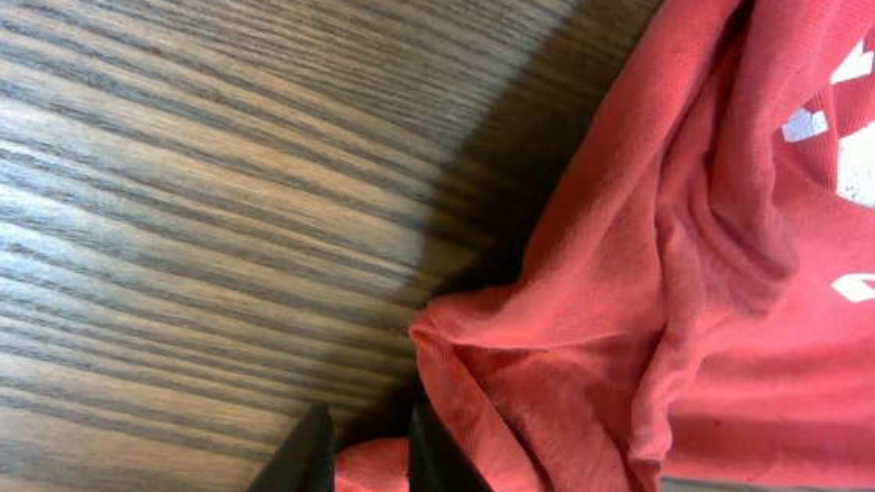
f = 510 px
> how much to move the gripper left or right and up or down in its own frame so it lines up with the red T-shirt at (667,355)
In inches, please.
right by 3.4 inches, then down by 0.8 inches
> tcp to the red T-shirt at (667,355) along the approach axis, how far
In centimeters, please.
4.8 centimeters
